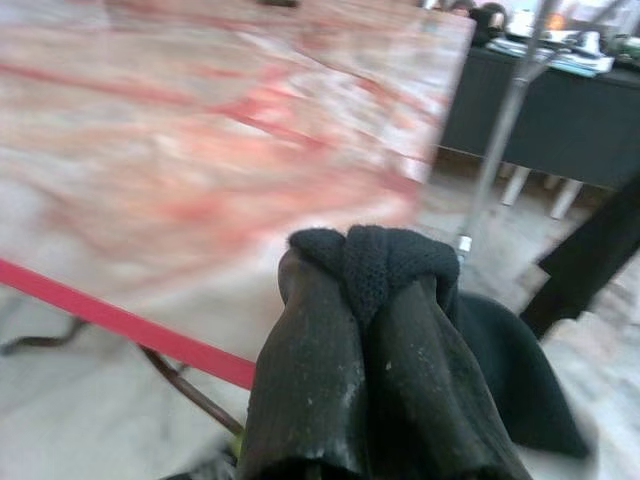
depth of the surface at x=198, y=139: 23.1cm
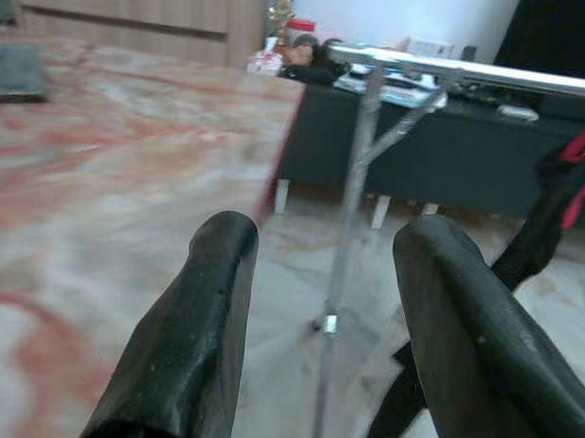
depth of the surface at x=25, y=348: 15.9cm
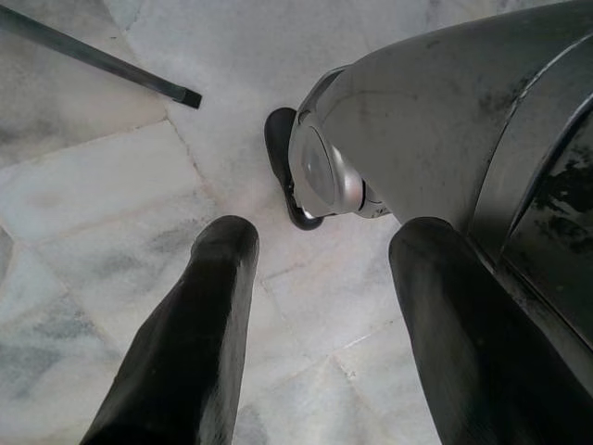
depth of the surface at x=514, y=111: 8.4cm
